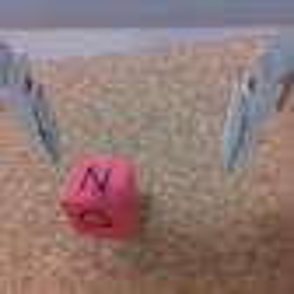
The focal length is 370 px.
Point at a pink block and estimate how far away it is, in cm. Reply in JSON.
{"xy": [103, 197], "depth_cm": 21.1}
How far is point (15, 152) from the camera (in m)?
0.305
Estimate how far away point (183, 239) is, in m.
0.222
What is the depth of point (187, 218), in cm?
23.3
